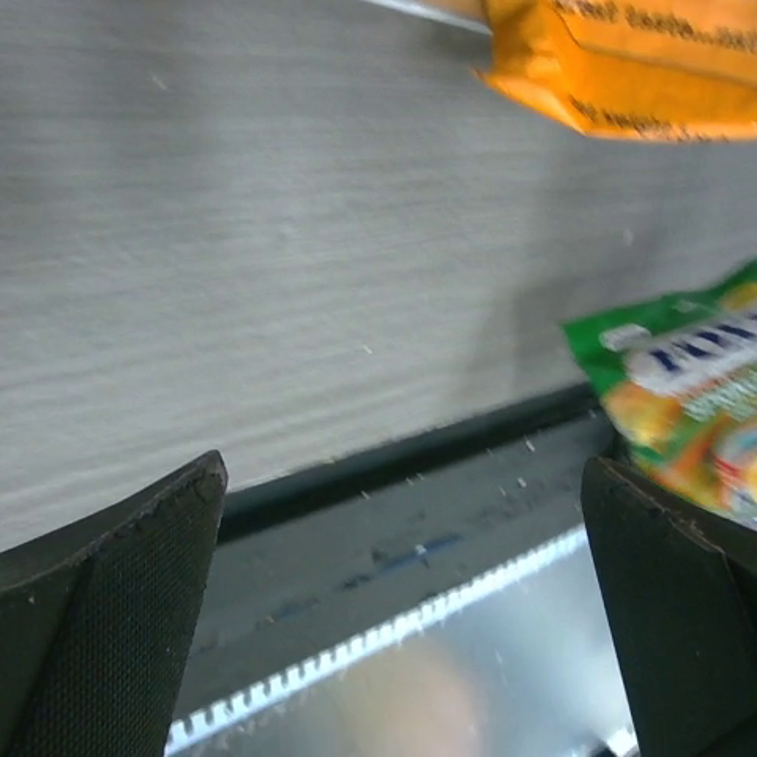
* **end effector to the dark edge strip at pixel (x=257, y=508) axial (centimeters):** 7.0
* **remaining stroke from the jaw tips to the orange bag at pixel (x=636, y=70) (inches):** 6.9
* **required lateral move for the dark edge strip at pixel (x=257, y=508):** left
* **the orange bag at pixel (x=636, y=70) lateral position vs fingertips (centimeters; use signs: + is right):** 9.2
